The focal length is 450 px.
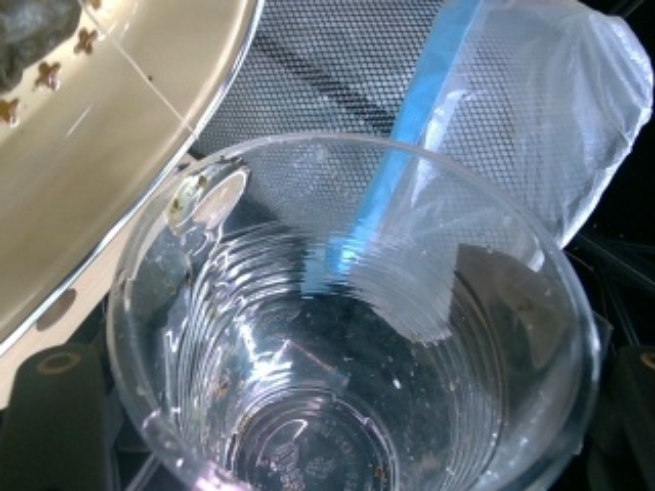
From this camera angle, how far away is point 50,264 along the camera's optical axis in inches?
4.22

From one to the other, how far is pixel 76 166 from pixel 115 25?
0.127 ft

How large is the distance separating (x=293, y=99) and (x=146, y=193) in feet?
0.555

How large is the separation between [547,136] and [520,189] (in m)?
0.028

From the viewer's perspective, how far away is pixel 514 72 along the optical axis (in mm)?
223

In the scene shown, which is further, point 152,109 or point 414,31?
point 414,31

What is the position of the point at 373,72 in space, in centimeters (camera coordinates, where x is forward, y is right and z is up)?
(23.7, 2.4, 9.1)

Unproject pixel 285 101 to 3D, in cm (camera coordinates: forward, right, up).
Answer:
(25.3, -2.4, 8.2)

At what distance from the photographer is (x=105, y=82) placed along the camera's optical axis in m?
0.117

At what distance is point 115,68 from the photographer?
0.117 meters

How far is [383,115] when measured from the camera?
23.8cm

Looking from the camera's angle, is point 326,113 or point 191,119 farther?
point 326,113

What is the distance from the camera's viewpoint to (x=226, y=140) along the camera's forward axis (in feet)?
0.933

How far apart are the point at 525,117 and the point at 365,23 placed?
96 millimetres

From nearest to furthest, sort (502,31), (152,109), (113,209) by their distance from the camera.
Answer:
(113,209) < (152,109) < (502,31)

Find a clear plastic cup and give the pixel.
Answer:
(346, 338)

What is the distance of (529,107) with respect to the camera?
0.737 ft

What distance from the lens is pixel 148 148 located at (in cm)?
11.2
